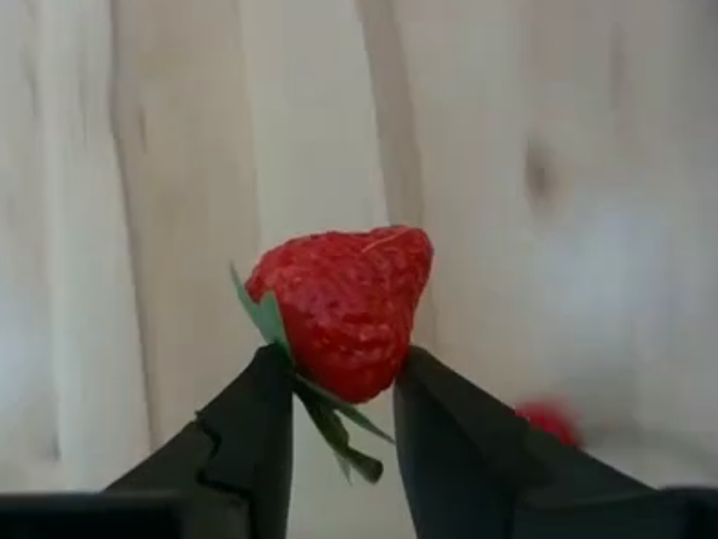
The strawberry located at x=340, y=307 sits 0.096 m from the camera.
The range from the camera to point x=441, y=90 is 0.201 m.
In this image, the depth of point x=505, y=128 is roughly 0.196 m.
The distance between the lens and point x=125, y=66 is 0.222 m.
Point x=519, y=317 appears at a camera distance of 0.189 m.
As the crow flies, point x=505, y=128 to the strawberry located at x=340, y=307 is 0.123 m.
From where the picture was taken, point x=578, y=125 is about 0.193 m away.
